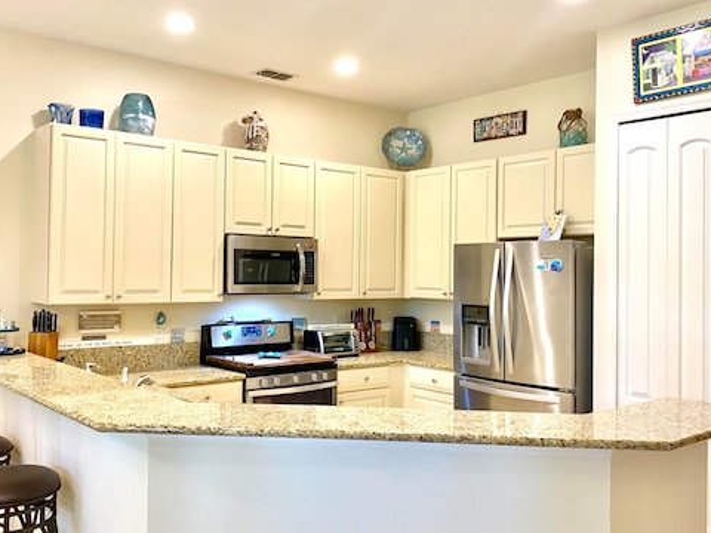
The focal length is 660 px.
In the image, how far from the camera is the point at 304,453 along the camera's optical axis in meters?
1.99

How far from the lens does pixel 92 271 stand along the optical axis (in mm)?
3754

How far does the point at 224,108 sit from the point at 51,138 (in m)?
1.30

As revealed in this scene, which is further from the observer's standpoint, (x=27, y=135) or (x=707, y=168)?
(x=27, y=135)

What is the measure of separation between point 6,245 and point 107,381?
157cm

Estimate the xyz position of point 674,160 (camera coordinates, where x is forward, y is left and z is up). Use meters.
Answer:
(3.28, -1.57, 0.52)

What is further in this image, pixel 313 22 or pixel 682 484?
pixel 313 22

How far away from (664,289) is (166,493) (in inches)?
99.7

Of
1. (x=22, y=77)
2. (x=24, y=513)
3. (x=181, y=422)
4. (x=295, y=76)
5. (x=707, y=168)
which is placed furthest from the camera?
(x=295, y=76)

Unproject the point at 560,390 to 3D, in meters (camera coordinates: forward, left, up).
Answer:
(3.67, -1.13, -0.68)

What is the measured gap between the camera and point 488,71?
4.45 meters

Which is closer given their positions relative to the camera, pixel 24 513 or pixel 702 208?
pixel 24 513

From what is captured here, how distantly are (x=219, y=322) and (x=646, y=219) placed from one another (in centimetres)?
274

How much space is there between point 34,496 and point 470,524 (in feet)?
4.93

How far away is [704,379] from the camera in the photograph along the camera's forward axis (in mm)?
3136

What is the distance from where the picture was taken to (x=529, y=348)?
3.77m

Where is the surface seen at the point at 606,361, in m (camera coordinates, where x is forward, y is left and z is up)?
(3.54, -1.33, -0.51)

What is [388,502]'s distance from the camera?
6.46 ft

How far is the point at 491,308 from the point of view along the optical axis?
3.97 m

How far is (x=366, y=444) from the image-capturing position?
1966mm

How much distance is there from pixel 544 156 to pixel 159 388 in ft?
8.90

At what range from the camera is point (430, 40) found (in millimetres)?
3845

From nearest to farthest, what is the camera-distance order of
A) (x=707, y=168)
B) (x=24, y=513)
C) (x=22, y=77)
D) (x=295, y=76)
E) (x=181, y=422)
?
1. (x=181, y=422)
2. (x=24, y=513)
3. (x=707, y=168)
4. (x=22, y=77)
5. (x=295, y=76)
